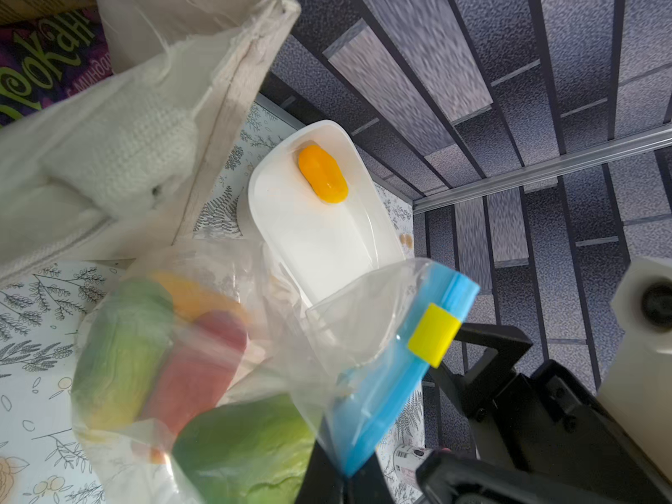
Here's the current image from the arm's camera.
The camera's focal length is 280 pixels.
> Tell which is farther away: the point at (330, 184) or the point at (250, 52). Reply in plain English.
The point at (330, 184) sits farther back.
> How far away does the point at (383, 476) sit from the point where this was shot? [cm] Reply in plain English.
It's roughly 6.4 cm from the lens.
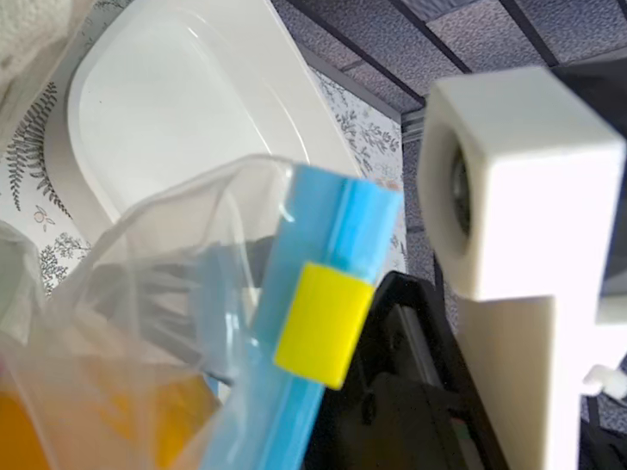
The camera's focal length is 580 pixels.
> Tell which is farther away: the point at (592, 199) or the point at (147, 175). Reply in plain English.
The point at (147, 175) sits farther back.
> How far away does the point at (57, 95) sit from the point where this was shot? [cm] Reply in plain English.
It's roughly 41.6 cm from the lens.
